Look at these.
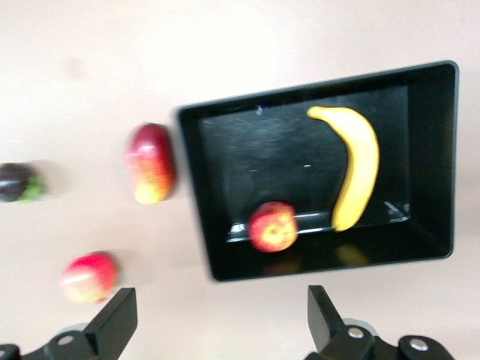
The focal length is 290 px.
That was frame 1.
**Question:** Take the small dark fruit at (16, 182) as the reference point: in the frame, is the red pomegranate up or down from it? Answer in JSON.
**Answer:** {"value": "down"}

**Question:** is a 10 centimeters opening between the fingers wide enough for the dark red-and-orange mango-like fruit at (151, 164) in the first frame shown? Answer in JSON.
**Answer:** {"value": true}

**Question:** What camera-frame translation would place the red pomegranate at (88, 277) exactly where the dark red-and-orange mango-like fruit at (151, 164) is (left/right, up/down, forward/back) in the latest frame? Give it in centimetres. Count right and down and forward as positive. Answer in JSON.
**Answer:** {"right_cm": 12.1, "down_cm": -17.7, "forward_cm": -5.9}

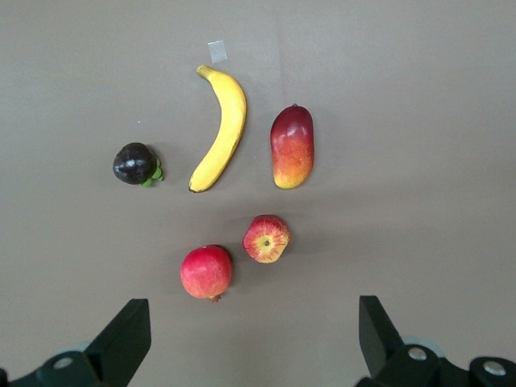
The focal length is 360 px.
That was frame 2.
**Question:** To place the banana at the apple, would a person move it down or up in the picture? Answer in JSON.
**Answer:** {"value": "down"}

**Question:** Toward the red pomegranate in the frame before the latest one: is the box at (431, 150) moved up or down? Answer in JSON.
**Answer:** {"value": "down"}

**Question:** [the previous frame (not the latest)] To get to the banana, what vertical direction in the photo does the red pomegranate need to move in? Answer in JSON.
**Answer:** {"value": "up"}

